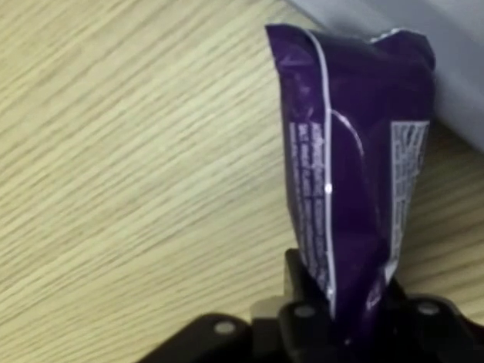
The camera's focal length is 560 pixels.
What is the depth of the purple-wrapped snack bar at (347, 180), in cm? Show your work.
Real size ≈ 3.1 cm
Opposite edges: (285, 188), (419, 172)
Size in pixels = √((419 - 285)² + (188 - 172)²) = 135 px
Distance = focal length × real size / size in pixels = 560 × 3.1 / 135 = 12.9 cm
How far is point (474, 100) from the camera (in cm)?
14.9
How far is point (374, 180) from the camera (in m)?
0.124
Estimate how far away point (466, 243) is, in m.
0.183
